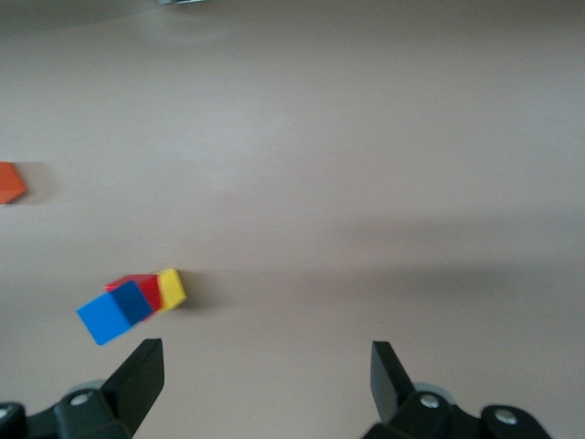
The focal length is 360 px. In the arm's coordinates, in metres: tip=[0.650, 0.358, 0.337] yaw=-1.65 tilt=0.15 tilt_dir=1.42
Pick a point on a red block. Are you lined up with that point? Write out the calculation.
Red block: at (147, 283)
Going straight down, the gripper lands at: (321, 237)
Gap right in the picture ≈ -0.221 m
Gap up in the picture ≈ -0.051 m
Picture right, in the arm's axes = (cos(yaw), sin(yaw)) = (cos(-1.65), sin(-1.65)) = (-0.079, -0.997)
Picture up, in the arm's axes = (-sin(yaw), cos(yaw)) = (0.997, -0.079)
Move = gap right × picture right + gap up × picture up = -0.221 × (-0.079, -0.997) + (-0.051) × (0.997, -0.079) = (-0.033, 0.224) m
New position = tip + move = (0.650, 0.358) + (-0.033, 0.224) = (0.617, 0.582) m
Distance to move = √((-0.033)² + 0.224²) = 0.226 m
Lined up (within 0.02 m)? 0.226 ≥ 0.02, so no
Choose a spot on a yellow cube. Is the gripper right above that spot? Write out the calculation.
Yellow cube: at (174, 296)
Going straight down, the gripper lands at: (321, 237)
Gap right in the picture ≈ -0.210 m
Gap up in the picture ≈ -0.085 m
Picture right, in the arm's axes = (cos(yaw), sin(yaw)) = (cos(-1.65), sin(-1.65)) = (-0.079, -0.997)
Picture up, in the arm's axes = (-sin(yaw), cos(yaw)) = (0.997, -0.079)
Move = gap right × picture right + gap up × picture up = -0.210 × (-0.079, -0.997) + (-0.085) × (0.997, -0.079) = (-0.068, 0.216) m
New position = tip + move = (0.650, 0.358) + (-0.068, 0.216) = (0.582, 0.574) m
Distance to move = √((-0.068)² + 0.216²) = 0.226 m
Lined up (within 0.02 m)? 0.226 ≥ 0.02, so no
